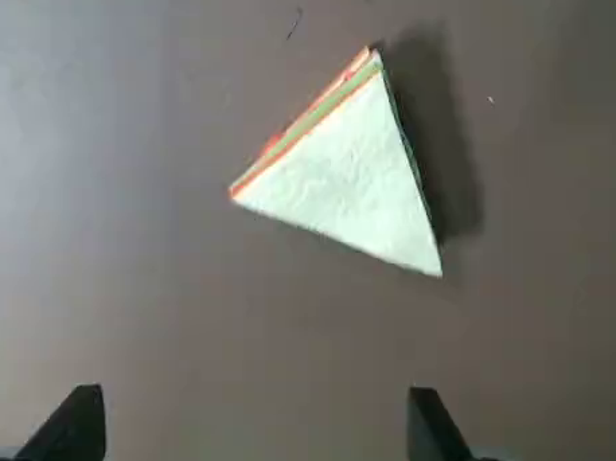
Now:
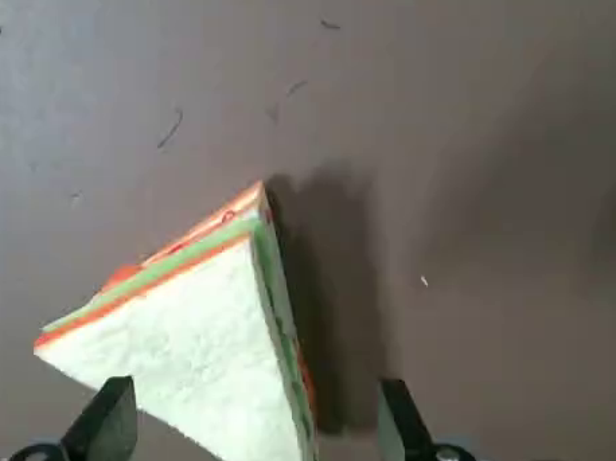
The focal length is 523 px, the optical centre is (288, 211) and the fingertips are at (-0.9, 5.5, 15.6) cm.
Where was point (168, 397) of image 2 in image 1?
[333, 211]
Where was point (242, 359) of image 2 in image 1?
[384, 165]
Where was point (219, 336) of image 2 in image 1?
[367, 151]
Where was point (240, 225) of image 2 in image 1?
[367, 69]
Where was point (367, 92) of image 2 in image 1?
out of view
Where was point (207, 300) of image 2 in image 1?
[356, 123]
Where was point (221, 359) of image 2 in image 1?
[368, 169]
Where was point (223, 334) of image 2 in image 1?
[369, 148]
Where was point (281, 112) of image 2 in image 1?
out of view
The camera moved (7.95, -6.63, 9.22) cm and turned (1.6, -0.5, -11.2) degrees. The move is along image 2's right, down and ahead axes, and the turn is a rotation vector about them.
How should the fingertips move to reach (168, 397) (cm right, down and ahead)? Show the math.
Match in image 1: (333, 211)
Lens distortion: small
With the camera's turn undone = (333, 211) rotated by (-1.6, 0.5, 11.2) degrees = (335, 235)
Parallax in x = 335 - 168 = 167 px
Pixels from centre = 335 - 288 = 47 px
Depth = (focal length * move right - pixels from centre * move ahead) / parallax = (523 * 7.95 - 47 * 9.22) / 167 = (4157.85 - 433.34) / 167 = 3724.51 / 167 = 22.3 cm
Right of the camera = (x - centre x) * depth / focal length = (168 - 288) * 22.3 / 523 = -5.1 cm
Down from the camera = (y - centre y) * depth / focal length = (397 - 211) * 22.3 / 523 = 7.9 cm
Offset = (right, down, depth) - fingertips = (-5.1, 7.9, 22.3) - (-0.9, 5.5, 15.6) = (-4.2, 2.4, 6.7) cm
Between the fingers? no
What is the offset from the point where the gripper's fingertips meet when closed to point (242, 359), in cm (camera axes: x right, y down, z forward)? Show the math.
Match in image 1: (384, 165)
Lens distortion: small
With the camera's turn undone = (384, 165) rotated by (-1.6, 0.5, 11.2) degrees = (394, 199)
Parallax in y = 199 - 359 = -160 px
Pixels from centre = 199 - 211 = -12 px
Depth = (focal length * move down - pixels from centre * move ahead) / parallax = (523 * (-6.63) - (-12) * 9.22) / (-160) = (-3467.49 - (-110.64)) / (-160) = -3356.85 / (-160) = 21.0 cm
Right of the camera = (x - centre x) * depth / focal length = (242 - 288) * 21.0 / 523 = -1.8 cm
Down from the camera = (y - centre y) * depth / focal length = (359 - 211) * 21.0 / 523 = 5.9 cm
Offset = (right, down, depth) - fingertips = (-1.8, 5.9, 21.0) - (-0.9, 5.5, 15.6) = (-0.9, 0.4, 5.4) cm
Between the fingers? no
